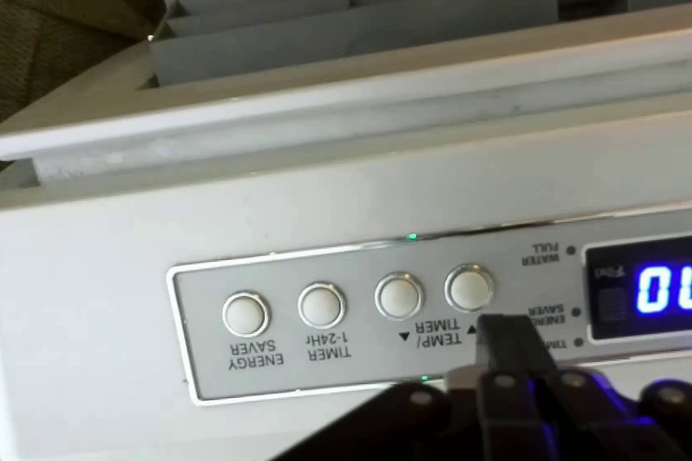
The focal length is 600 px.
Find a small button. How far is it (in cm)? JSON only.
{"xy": [321, 301], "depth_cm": 19.7}
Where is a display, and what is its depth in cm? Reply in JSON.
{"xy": [653, 279], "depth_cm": 18.8}
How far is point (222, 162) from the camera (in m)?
0.201
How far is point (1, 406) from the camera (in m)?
0.215
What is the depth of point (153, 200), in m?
0.195
